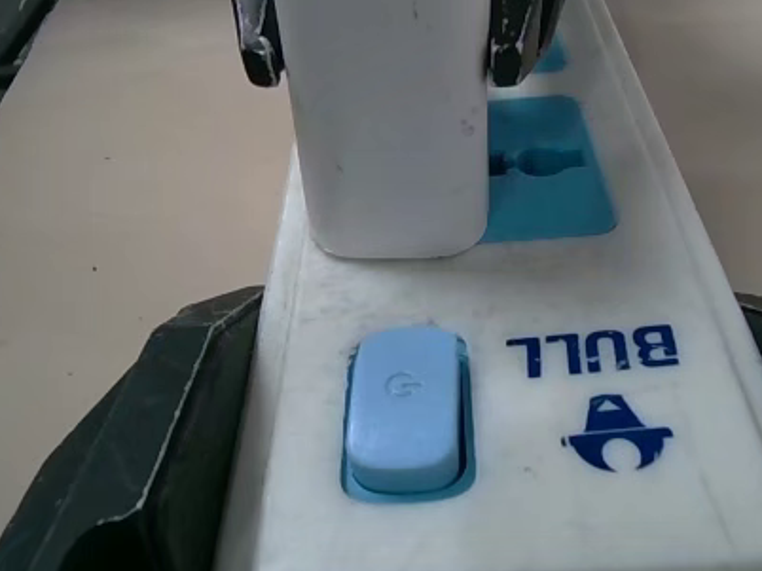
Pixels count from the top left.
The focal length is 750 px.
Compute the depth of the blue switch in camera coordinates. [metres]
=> approx. 0.072 metres
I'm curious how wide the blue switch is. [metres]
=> approx. 0.012 metres
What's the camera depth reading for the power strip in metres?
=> approx. 0.081 metres
